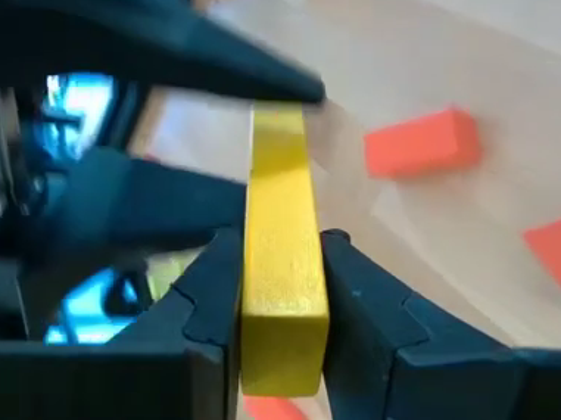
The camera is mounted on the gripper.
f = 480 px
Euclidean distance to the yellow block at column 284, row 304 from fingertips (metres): 0.027
